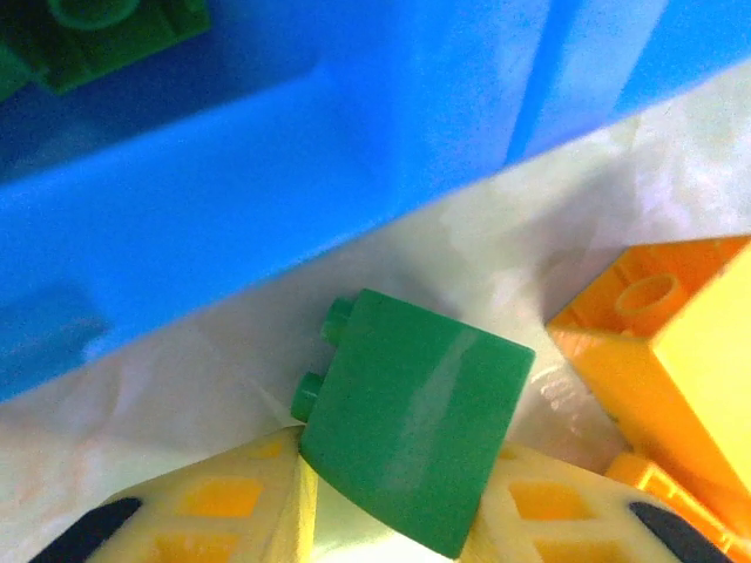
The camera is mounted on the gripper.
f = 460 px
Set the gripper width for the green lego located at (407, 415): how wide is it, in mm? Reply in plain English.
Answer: From the image, the width of the green lego located at (407, 415) is estimated at 36 millimetres.
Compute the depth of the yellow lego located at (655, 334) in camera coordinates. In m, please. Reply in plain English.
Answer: Relative to the camera, the yellow lego located at (655, 334) sits at a depth of 0.08 metres.
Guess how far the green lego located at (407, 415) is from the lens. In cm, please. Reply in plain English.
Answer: The distance from the camera to the green lego located at (407, 415) is 7 centimetres.
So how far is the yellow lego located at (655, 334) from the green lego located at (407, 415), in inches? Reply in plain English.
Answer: The actual distance between the yellow lego located at (655, 334) and the green lego located at (407, 415) is close to 2 inches.
